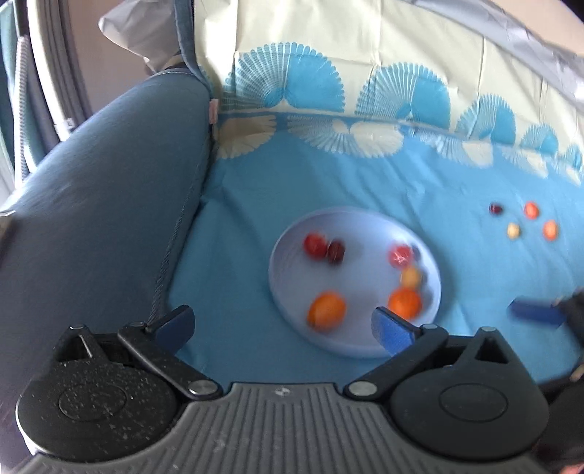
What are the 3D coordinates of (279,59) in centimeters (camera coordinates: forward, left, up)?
(47.8, 1.2, 38.6)

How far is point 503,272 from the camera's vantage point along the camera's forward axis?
313 mm

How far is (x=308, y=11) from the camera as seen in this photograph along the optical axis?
417mm

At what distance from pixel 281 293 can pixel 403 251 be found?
0.161m

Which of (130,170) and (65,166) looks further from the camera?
(130,170)

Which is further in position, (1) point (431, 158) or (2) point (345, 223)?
(1) point (431, 158)

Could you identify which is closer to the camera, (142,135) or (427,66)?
(142,135)

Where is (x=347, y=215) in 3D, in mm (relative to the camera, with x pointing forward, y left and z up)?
(355, -83, 37)

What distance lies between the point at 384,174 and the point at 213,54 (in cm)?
43.2

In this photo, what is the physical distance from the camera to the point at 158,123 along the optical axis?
32.4 cm

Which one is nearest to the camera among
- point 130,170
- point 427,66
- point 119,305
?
point 119,305

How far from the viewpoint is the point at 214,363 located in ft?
0.751

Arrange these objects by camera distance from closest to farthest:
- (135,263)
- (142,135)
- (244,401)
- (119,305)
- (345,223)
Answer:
1. (244,401)
2. (119,305)
3. (135,263)
4. (142,135)
5. (345,223)

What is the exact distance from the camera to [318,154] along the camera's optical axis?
1.671 feet

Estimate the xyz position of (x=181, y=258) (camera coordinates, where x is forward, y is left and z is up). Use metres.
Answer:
(0.314, 0.126, -0.018)

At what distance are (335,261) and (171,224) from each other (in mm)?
199

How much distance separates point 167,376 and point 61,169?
248 mm

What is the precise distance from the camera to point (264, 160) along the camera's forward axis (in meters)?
0.492

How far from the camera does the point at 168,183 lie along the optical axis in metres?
0.305

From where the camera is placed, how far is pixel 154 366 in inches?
2.63

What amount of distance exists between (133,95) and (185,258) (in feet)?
0.980

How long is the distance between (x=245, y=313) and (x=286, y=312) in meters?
0.048

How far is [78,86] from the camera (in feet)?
1.880
